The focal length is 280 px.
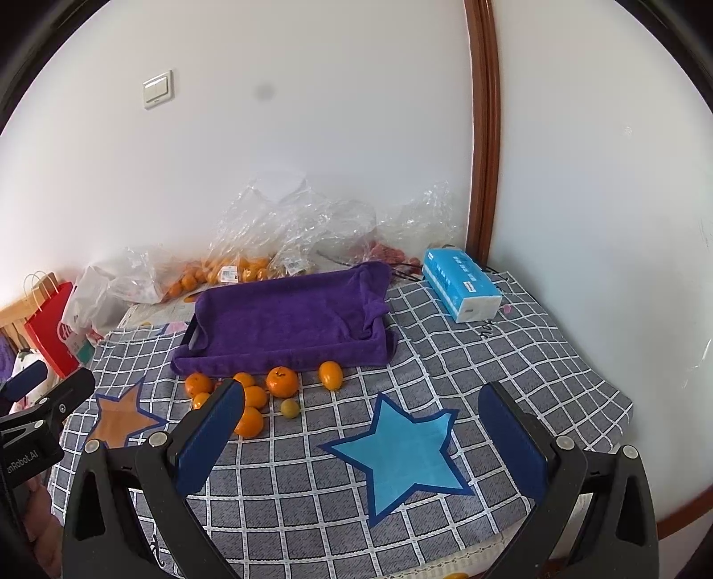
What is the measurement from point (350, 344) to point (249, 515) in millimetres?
255

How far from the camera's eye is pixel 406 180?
62.1 centimetres

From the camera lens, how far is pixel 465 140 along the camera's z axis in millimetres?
577

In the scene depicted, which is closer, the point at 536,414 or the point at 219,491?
the point at 219,491

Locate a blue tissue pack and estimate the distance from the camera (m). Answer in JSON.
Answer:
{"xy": [464, 290], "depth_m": 0.415}

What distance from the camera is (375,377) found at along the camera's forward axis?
0.36 meters

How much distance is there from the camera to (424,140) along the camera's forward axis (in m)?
0.57

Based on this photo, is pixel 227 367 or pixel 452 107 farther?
pixel 452 107

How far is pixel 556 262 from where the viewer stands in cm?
45.2

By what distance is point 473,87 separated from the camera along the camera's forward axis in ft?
1.60

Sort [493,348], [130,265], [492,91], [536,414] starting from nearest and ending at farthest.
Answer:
[536,414], [493,348], [130,265], [492,91]

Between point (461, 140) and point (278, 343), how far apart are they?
637 millimetres

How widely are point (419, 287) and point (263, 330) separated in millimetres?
294

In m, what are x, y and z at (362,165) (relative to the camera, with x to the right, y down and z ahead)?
(0.002, -0.323, 0.586)

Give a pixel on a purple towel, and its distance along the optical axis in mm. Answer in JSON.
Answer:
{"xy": [290, 321], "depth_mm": 463}

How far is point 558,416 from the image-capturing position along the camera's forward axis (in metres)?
0.27

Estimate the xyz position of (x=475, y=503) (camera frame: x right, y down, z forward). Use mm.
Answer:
(118, 209, 211)

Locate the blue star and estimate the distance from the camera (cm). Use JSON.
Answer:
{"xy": [401, 450], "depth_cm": 27.2}

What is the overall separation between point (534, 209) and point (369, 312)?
430 millimetres

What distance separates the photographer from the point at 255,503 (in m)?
0.22
